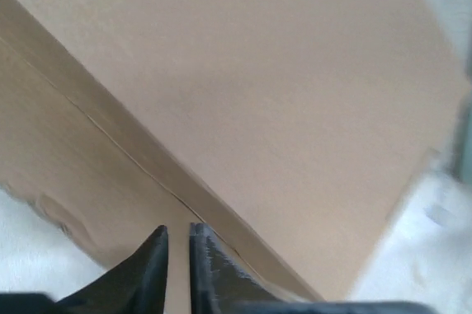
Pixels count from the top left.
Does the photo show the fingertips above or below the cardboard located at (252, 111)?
Below.
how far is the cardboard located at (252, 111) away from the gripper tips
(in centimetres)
6.1 centimeters.
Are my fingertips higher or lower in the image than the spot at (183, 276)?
Higher.
